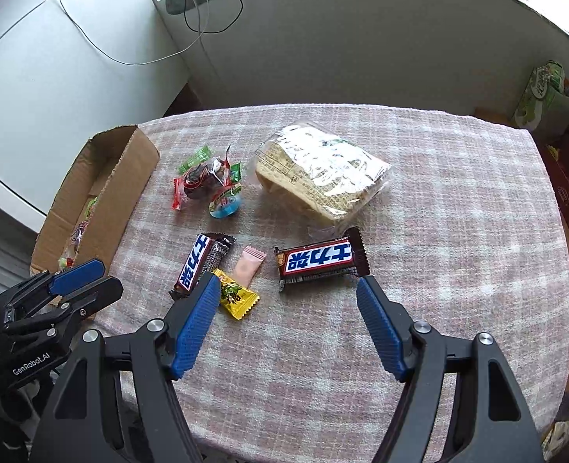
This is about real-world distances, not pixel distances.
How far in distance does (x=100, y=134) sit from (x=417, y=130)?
0.474 m

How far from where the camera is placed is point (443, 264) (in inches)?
7.07

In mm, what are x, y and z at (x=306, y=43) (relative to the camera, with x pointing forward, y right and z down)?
(492, 58, -493)

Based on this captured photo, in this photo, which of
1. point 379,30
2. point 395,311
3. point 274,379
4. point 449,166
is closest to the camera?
point 395,311

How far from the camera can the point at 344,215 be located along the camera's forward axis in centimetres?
18.6

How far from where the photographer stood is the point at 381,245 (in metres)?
0.201

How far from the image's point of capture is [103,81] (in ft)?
1.171

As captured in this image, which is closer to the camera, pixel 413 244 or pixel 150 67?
pixel 413 244

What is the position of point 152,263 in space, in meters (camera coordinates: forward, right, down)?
(0.239, -0.148, 0.038)

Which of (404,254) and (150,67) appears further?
(150,67)

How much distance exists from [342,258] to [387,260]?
0.045m

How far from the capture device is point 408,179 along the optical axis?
0.718 feet

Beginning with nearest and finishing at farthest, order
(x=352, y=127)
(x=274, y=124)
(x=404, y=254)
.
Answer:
1. (x=404, y=254)
2. (x=352, y=127)
3. (x=274, y=124)

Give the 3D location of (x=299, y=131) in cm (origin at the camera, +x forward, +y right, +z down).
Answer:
(21.8, 1.5, -9.6)

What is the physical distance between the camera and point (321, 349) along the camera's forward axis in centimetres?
17.5

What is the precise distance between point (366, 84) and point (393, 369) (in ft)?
2.370

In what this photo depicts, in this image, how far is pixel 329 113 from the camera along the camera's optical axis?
0.274 metres

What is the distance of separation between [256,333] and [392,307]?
0.444 ft

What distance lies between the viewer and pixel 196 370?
184 millimetres

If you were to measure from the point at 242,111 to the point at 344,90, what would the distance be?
18.04 inches

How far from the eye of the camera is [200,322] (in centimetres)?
9.0

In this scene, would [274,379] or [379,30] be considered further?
[379,30]

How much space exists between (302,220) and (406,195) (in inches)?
4.18
